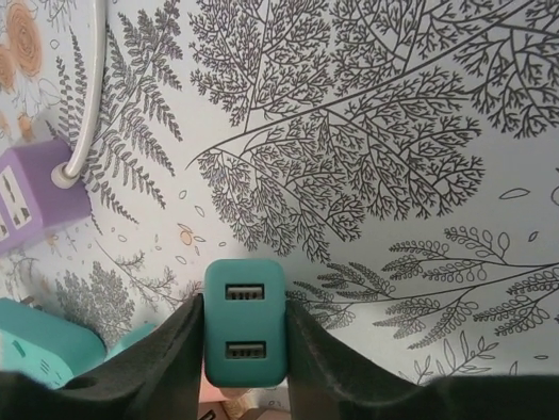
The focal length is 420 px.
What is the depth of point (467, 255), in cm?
11.9
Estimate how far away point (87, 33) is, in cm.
20.1
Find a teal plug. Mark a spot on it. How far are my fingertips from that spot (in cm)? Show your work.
Where the fingertips would meet: pixel (244, 308), depth ~ 14.9 cm
Teal plug: pixel (245, 351), depth ~ 12.9 cm
Ahead = object depth - fingertip depth = 12.9 - 14.9 = -2.0 cm
Right of the fingertips ~ 0.1 cm
Down from the fingertips ~ 1.1 cm
Total distance = sqrt(ahead**2 + right**2 + down**2) = sqrt((-2.0)**2 + 0.1**2 + 1.1**2) = 2.3 cm
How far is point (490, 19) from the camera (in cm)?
9.8
